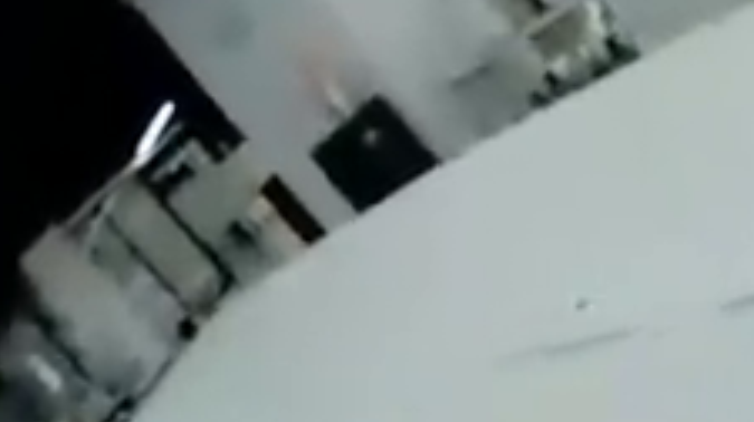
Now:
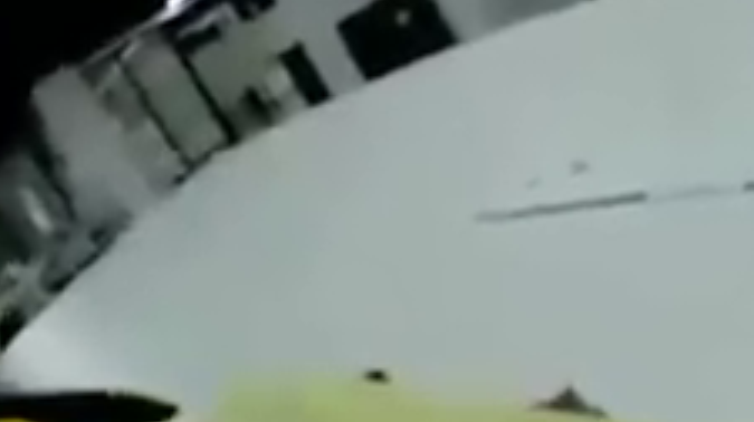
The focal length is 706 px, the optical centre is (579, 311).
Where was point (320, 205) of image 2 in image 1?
[345, 358]
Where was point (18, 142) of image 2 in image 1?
[16, 309]
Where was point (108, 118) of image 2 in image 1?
[101, 273]
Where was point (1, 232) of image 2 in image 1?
[16, 400]
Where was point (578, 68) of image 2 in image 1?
[554, 189]
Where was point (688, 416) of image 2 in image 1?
out of view
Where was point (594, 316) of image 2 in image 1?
out of view
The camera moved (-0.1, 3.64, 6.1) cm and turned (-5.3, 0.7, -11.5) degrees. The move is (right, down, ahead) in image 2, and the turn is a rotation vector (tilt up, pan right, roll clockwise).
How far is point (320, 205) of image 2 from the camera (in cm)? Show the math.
Same point in image 1: (345, 358)
Lens distortion: too large to triangulate
Depth ≈ 65.0 cm
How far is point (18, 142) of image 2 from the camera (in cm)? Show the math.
Same point in image 1: (16, 309)
Lens distortion: too large to triangulate
Depth ≈ 398.8 cm
